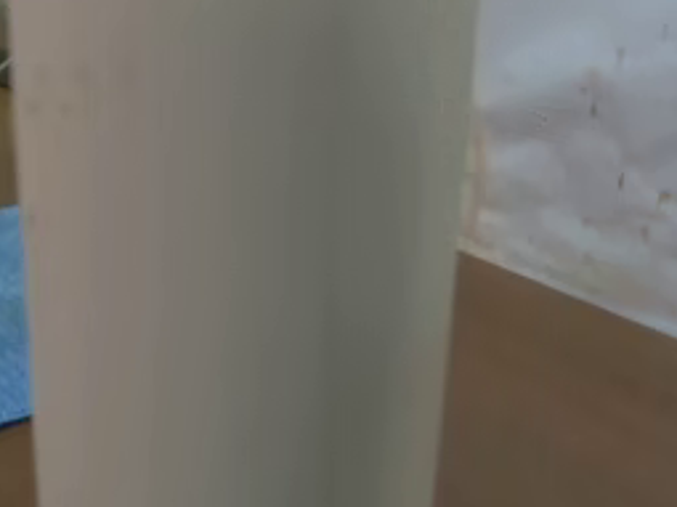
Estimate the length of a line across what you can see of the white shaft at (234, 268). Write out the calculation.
True size ≈ 2.7 cm
Opposite edges: (30, 268), (452, 268)
Size in the image = 452 - 30 = 422 px
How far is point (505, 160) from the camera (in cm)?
59.9
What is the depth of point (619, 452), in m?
0.401
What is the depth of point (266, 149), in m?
0.047
